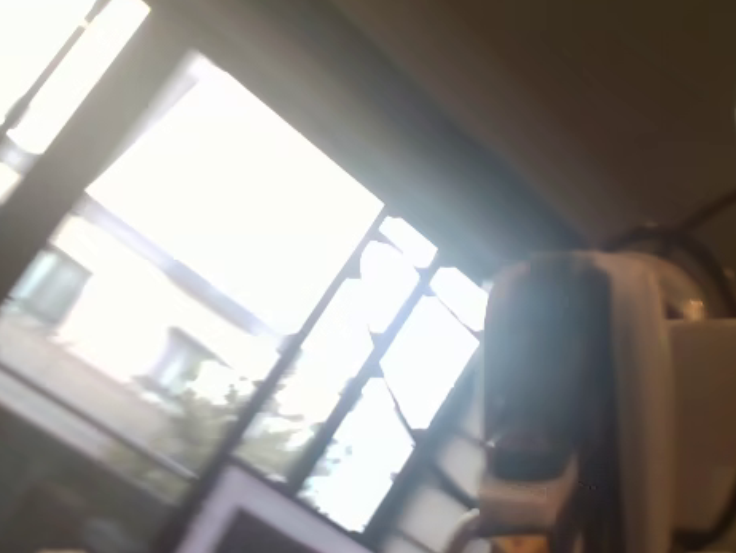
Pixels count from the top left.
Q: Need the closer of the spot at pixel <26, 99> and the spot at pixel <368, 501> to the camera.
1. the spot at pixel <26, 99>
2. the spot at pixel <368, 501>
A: 1. the spot at pixel <26, 99>
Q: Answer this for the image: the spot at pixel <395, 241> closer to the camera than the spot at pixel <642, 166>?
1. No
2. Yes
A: 1. No
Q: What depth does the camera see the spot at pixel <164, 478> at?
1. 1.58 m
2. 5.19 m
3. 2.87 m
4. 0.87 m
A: 3. 2.87 m
